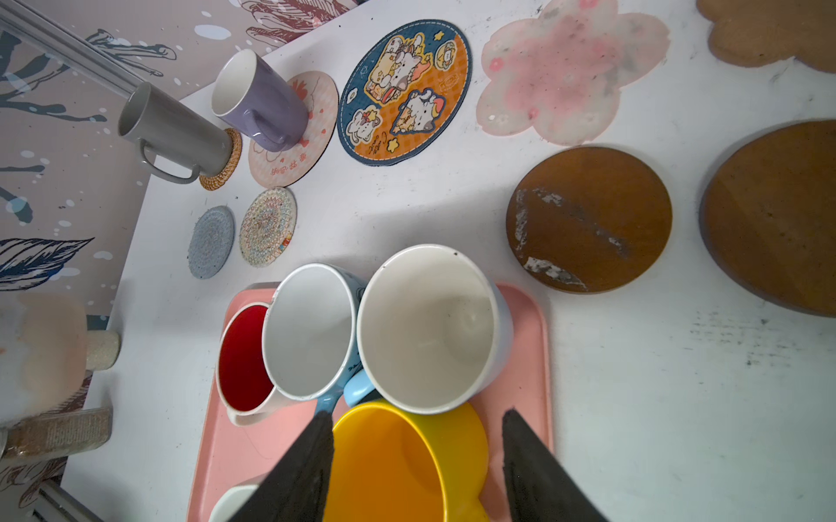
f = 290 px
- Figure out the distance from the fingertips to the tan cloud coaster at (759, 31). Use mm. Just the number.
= 331
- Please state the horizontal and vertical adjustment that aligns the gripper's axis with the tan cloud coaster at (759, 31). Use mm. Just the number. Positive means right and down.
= +239, -129
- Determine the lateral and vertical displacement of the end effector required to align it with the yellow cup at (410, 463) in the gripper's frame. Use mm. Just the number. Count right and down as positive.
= -5, +155
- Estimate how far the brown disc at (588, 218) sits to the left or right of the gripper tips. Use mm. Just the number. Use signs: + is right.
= +128
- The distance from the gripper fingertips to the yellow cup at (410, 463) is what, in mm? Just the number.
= 174
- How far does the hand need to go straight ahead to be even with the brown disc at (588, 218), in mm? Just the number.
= 148
